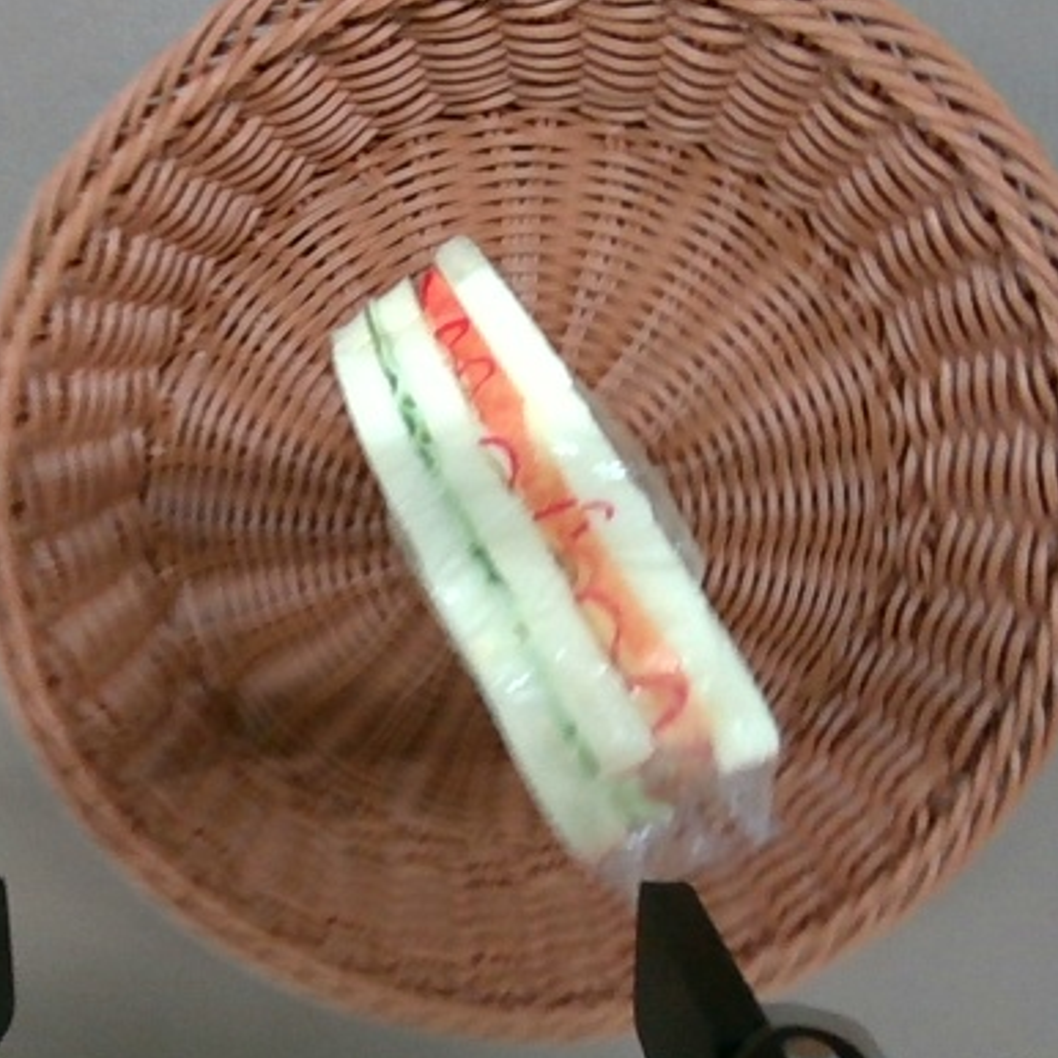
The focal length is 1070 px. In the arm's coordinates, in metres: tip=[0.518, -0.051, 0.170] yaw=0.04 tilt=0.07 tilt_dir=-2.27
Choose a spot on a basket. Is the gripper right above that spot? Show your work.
Basket: at (777, 226)
Spot straight below the gripper: (391, 619)
Gap right in the picture ≈ 0.106 m
Gap up in the picture ≈ 0.110 m
Picture right, in the arm's axes = (cos(yaw), sin(yaw)) = (cos(0.04), sin(0.04)) = (0.999, 0.040)
Picture up, in the arm's axes = (-sin(yaw), cos(yaw)) = (-0.040, 0.999)
Move = gap right · picture right + gap up · picture up = 0.106 · (0.999, 0.040) + 0.110 · (-0.040, 0.999) = (0.101, 0.114) m
Goal = tip + move = (0.518, -0.051) + (0.101, 0.114) = (0.619, 0.063) m
Distance to move = √(0.101² + 0.114²) = 0.152 m
Lined up (within 0.02 m)? 0.152 ≥ 0.02, so no
